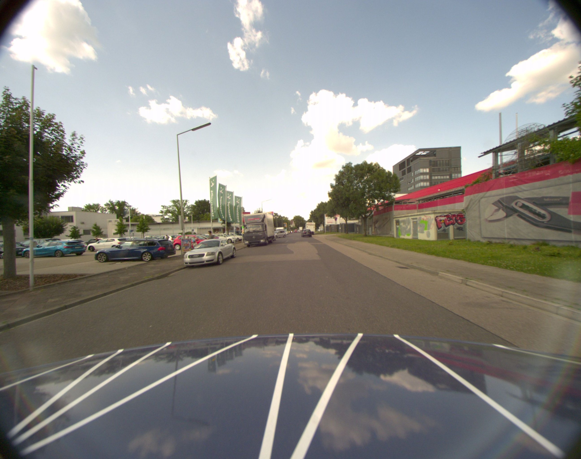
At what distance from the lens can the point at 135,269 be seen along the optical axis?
10.4 metres

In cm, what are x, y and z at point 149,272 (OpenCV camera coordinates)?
(-679, 195, 973)

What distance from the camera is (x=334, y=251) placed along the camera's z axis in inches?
621

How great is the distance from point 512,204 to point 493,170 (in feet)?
8.00

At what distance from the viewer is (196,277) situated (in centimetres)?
837

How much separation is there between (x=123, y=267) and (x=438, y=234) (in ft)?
77.7

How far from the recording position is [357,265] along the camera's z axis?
31.9 feet

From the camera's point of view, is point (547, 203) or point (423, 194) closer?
point (547, 203)

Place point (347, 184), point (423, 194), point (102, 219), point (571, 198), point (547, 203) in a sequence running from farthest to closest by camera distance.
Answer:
1. point (102, 219)
2. point (423, 194)
3. point (347, 184)
4. point (547, 203)
5. point (571, 198)

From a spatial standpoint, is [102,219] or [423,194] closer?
[423,194]

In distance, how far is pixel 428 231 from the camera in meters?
19.2

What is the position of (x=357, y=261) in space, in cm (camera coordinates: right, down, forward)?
(359, 162, 1117)

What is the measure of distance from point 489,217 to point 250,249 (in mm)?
18202

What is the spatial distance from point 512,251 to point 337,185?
1983 cm

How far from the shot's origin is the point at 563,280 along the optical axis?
5586mm

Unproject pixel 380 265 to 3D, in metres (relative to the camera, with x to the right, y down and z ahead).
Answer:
(4.42, 1.67, 10.10)

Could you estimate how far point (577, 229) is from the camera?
885 centimetres

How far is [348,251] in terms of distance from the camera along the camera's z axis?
53.8 ft

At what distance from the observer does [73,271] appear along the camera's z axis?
10604mm

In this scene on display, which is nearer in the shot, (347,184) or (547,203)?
(547,203)

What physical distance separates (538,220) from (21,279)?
2488 centimetres

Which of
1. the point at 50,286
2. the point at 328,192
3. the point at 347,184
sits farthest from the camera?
the point at 328,192

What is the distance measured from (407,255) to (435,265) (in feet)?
10.6
